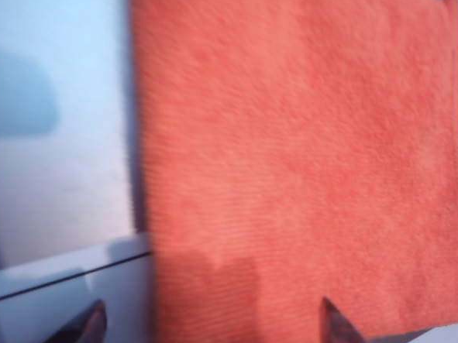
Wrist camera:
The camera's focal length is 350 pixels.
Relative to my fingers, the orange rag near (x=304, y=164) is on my right.
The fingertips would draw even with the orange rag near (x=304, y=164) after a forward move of 5.5 cm.
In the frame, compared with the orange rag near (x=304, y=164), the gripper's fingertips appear lower.
